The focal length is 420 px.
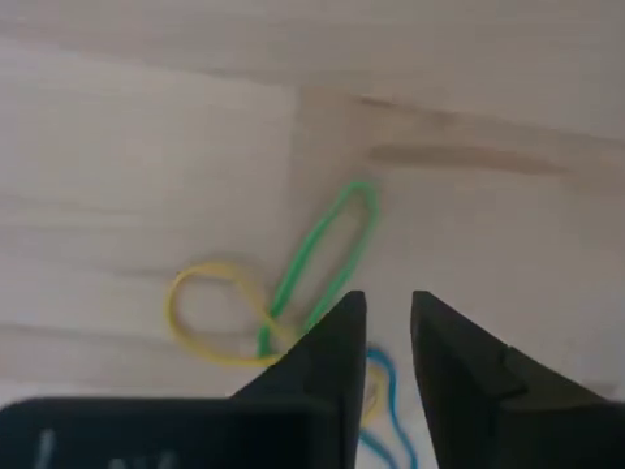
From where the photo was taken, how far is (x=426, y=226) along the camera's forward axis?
0.458ft

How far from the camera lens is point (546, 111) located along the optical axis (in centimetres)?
12.5

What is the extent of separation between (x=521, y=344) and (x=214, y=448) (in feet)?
0.495

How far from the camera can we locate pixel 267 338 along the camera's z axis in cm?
15.6

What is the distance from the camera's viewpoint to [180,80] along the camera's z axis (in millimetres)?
126

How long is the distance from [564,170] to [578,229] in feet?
0.075

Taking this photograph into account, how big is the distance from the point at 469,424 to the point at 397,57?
0.327ft

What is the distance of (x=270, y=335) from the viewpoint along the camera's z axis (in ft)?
0.511

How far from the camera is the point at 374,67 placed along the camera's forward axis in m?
0.123

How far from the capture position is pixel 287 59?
0.123m

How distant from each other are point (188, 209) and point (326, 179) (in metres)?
0.046

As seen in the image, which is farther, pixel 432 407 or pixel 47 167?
pixel 47 167

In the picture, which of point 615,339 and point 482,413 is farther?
point 615,339

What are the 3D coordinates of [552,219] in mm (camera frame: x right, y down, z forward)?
(82, -5, 137)

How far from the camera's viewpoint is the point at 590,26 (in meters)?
0.116

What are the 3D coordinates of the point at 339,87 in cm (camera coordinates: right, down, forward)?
(0.8, -4.4, 12.6)

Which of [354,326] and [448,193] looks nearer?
[354,326]
